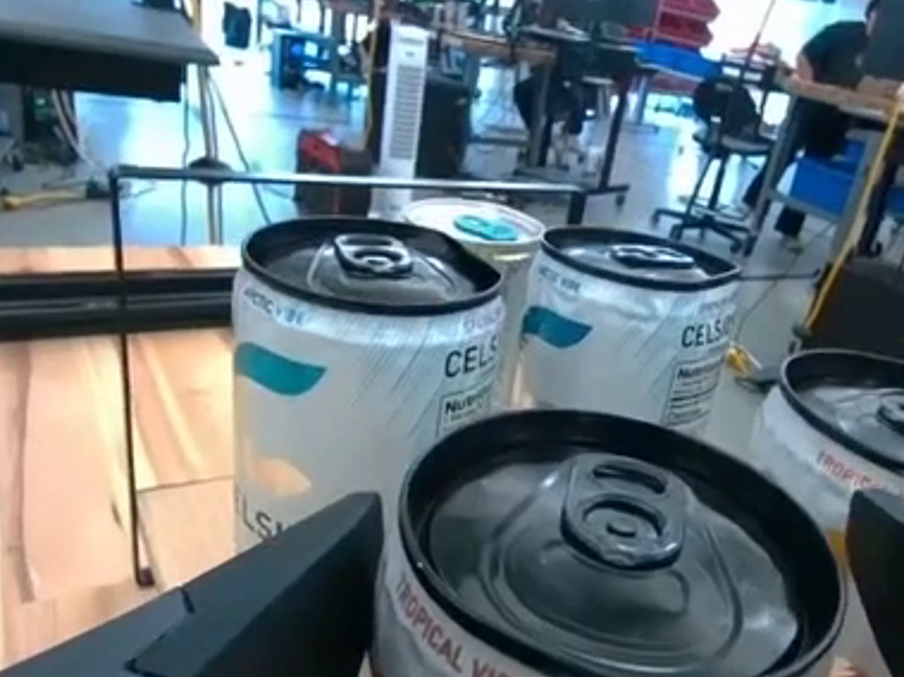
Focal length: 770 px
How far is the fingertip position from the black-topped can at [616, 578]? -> 2.0 cm.
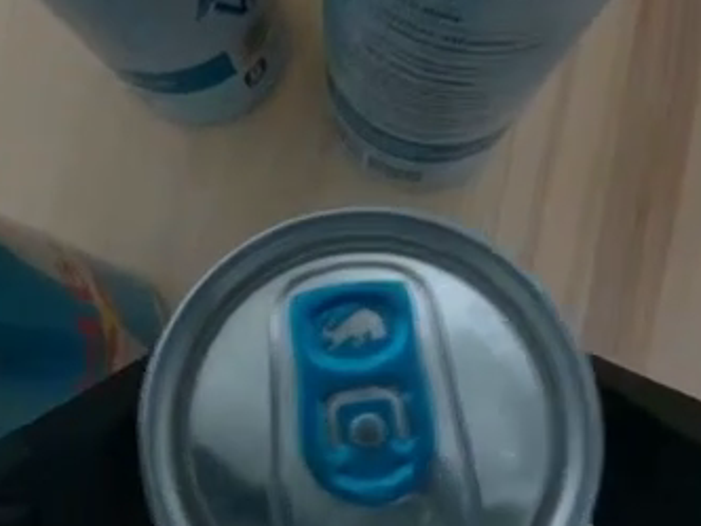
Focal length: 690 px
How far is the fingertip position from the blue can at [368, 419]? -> 3.5 cm.
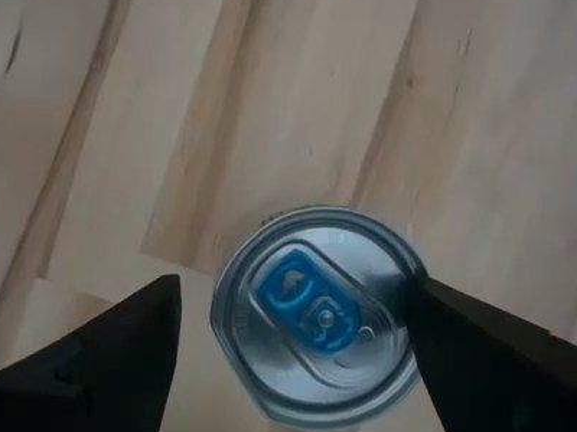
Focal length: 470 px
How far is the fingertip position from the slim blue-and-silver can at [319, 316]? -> 0.7 cm.
